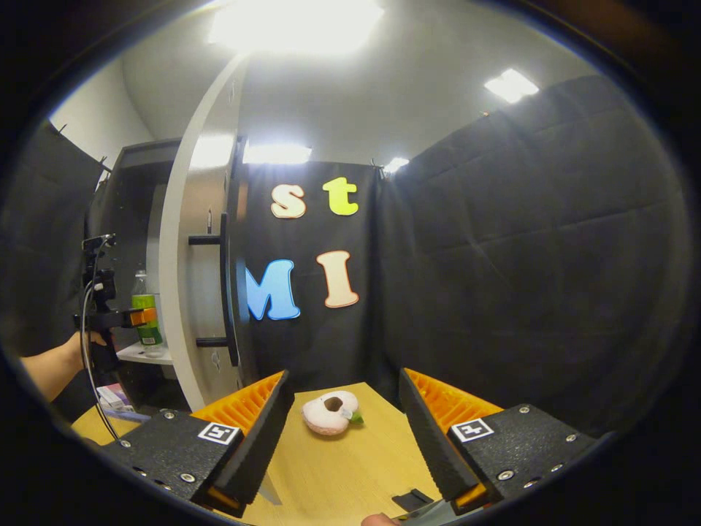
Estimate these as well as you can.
Tell me how far into the scene the point at column 340, row 257 sits, measured from the camera. Tell me briefly.
=> It's 112.6 cm away.
please estimate depth for the point at column 354, row 242
Tell me briefly.
=> Roughly 116.8 cm from the viewpoint.
Which is nearer in depth, the point at column 289, row 272 or the point at column 485, row 238? Tell me briefly.
=> The point at column 485, row 238, I think.
Which lies at the greater depth: the point at column 299, row 263 or the point at column 199, row 165? Tell me briefly.
=> I think the point at column 299, row 263.
distance camera the point at column 286, row 272
Tell me briefly.
=> The depth is 102.5 cm.
Between the point at column 354, row 242 and the point at column 485, row 238, how far is it? Tell me briefly.
=> approx 64.1 cm
